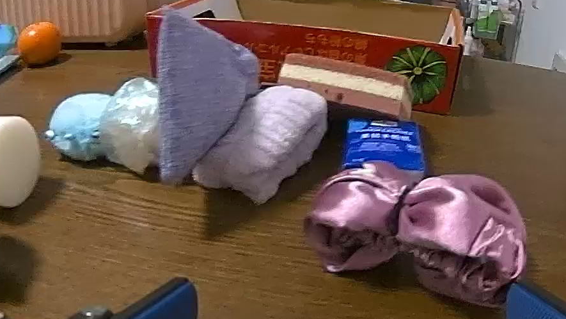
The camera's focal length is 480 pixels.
> Working leftmost-first in the camera view, which should be grasped before the other, the blue packet at 385,145 or the blue plush?
the blue plush
> Drag the purple satin scrunchie horizontally toward the nearest side edge of the frame. Which of its sides is at the front, right or left?
right
> Were the wrist camera rolled upside down about its lens axis, would the purple satin scrunchie show up to the right or left of the blue plush?
left
> Scanning the image like a line of Arabic text, which would you come to first, the pink sponge block at 345,84 or the white foam cylinder at 4,160?
the pink sponge block
> Someone ordered these by distance from the lens, farthest first: the blue plush, then the purple satin scrunchie. Is that wrong or correct?
correct
> To approach the white foam cylinder at 4,160, should a gripper at the image's centre head left or right in the picture?
left
